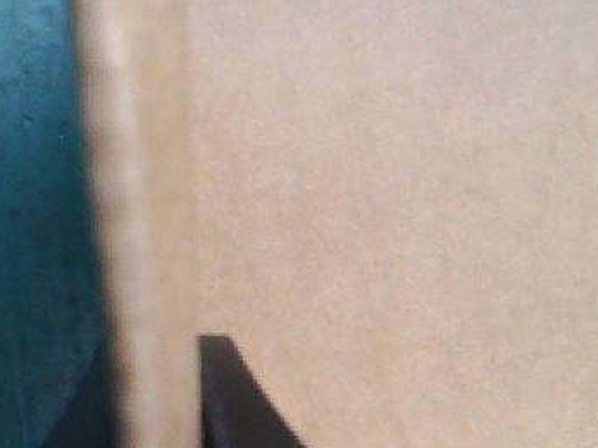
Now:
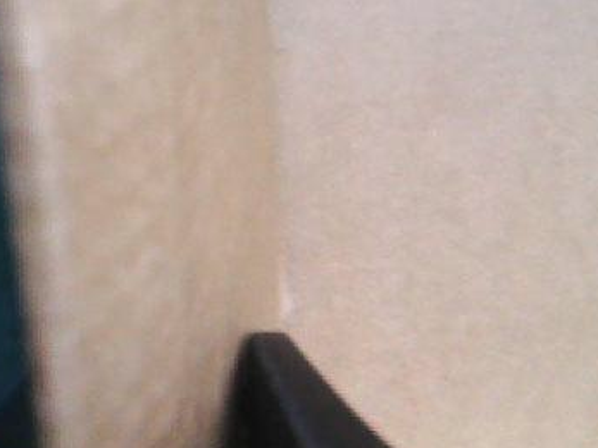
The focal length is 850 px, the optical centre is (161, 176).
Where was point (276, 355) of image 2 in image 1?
on the gripper
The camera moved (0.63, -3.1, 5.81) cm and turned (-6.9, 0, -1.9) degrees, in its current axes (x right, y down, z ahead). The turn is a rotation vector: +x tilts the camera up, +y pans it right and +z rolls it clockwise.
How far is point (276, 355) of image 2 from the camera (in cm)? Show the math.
Match in image 1: it moves with the camera, so can't triangulate
Estimated depth ≈ 10.7 cm
